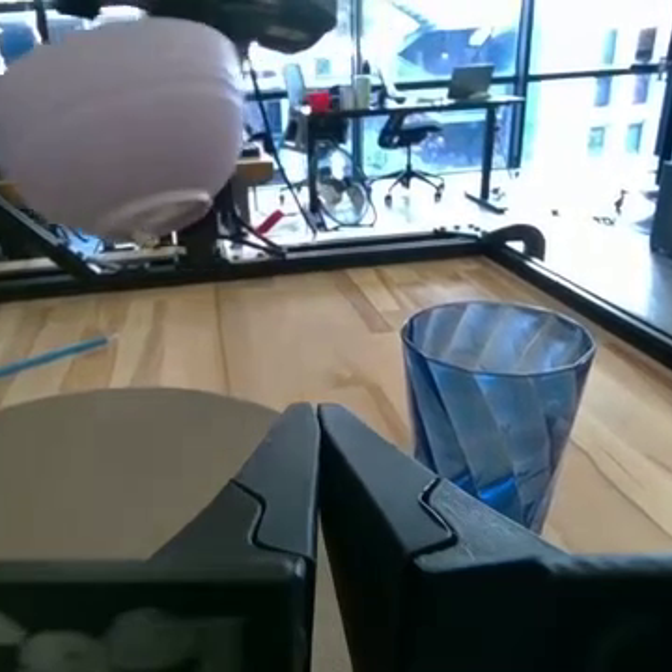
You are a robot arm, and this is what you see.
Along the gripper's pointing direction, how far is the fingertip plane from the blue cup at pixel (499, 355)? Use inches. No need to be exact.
8 in or so.
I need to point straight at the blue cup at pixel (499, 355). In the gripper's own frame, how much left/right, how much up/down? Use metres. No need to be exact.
You'd move 0.11 m to the right and 0.07 m down.
